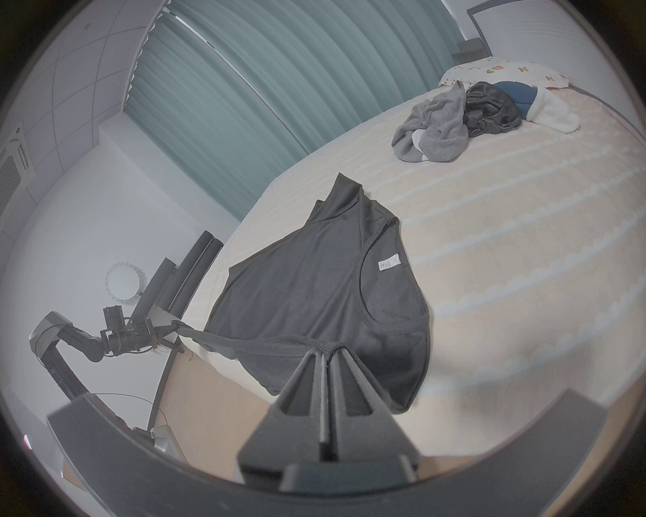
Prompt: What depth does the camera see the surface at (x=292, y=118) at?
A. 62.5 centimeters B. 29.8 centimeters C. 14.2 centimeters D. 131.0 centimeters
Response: D. 131.0 centimeters

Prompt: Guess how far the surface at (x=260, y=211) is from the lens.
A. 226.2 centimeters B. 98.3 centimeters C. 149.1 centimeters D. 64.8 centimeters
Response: B. 98.3 centimeters

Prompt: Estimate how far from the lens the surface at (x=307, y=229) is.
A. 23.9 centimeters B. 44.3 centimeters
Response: B. 44.3 centimeters

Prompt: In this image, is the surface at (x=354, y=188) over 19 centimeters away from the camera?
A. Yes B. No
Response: A. Yes

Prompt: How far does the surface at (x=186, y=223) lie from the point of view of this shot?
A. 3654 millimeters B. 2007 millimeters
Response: B. 2007 millimeters

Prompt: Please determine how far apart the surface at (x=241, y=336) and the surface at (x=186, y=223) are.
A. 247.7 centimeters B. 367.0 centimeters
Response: A. 247.7 centimeters

